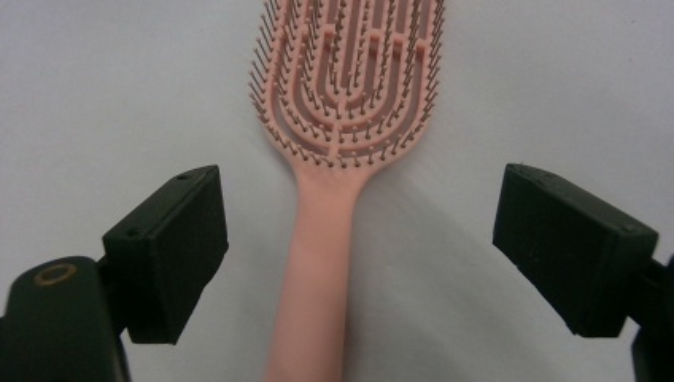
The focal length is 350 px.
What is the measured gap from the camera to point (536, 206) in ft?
0.278

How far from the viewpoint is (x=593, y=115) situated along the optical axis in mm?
144

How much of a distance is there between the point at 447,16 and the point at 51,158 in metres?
0.188

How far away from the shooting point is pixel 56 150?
0.507 ft

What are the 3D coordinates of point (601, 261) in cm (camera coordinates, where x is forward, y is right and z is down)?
(6.8, 5.3, 1.4)

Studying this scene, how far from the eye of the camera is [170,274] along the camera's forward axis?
73mm

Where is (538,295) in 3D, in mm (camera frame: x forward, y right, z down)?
(137, 81, 41)

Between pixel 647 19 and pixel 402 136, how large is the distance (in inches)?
4.74

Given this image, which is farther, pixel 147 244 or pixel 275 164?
pixel 275 164

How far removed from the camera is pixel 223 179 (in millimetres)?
149

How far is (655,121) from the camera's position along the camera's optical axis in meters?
0.142

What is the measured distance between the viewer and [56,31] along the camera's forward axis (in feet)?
0.528

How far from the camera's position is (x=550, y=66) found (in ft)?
0.483

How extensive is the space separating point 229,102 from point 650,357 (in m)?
0.155

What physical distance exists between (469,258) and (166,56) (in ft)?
0.525

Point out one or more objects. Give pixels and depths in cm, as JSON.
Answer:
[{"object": "brush", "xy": [350, 88], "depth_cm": 13.6}]

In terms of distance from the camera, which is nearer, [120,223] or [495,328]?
[120,223]

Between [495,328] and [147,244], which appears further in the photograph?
[495,328]
